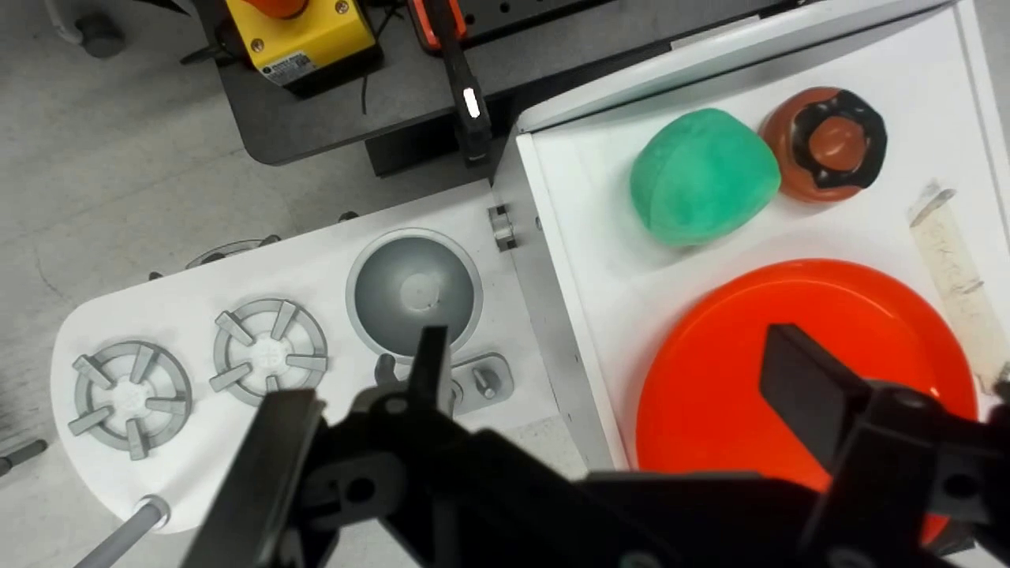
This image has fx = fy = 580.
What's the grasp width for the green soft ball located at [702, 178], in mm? 65
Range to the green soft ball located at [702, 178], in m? 0.259
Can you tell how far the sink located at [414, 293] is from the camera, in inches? 28.8
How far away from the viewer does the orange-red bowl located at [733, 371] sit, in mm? 320
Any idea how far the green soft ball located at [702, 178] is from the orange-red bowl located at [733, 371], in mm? 120
